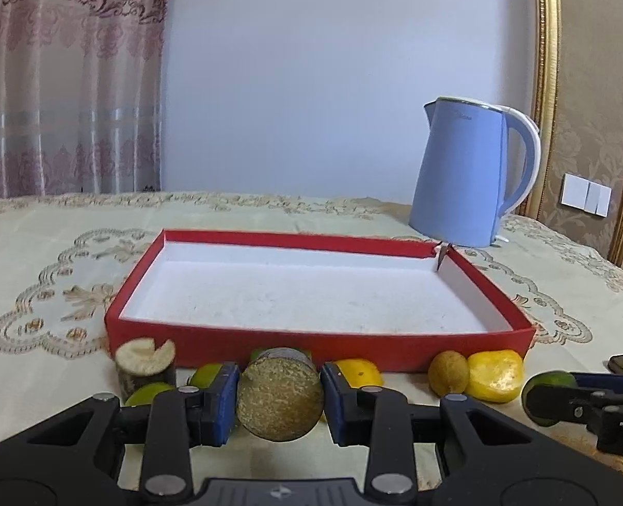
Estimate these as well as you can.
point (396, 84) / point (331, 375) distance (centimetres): 115
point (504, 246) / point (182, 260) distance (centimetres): 51
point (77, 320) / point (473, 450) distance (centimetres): 29
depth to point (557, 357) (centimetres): 29
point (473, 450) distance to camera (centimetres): 7
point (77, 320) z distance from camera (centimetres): 26
